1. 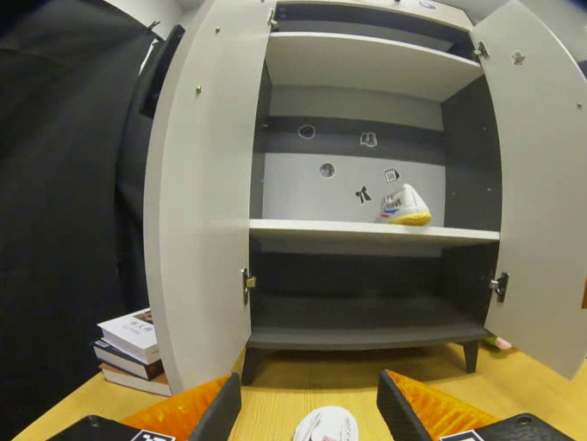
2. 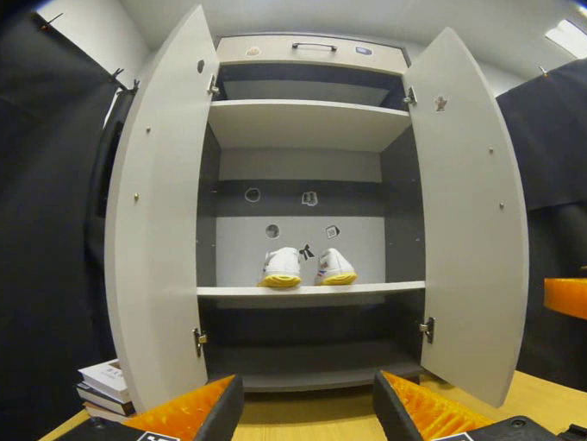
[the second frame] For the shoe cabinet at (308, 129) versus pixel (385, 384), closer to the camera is pixel (385, 384).
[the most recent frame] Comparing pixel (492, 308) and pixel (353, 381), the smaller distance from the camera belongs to pixel (492, 308).
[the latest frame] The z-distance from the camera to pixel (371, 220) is 82 centimeters.
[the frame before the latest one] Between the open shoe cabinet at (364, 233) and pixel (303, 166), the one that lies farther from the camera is pixel (303, 166).
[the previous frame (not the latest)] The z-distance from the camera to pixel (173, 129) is 17 centimeters.
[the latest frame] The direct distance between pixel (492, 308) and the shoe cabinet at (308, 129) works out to 61 centimeters.
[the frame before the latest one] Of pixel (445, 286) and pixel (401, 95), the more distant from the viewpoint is pixel (401, 95).
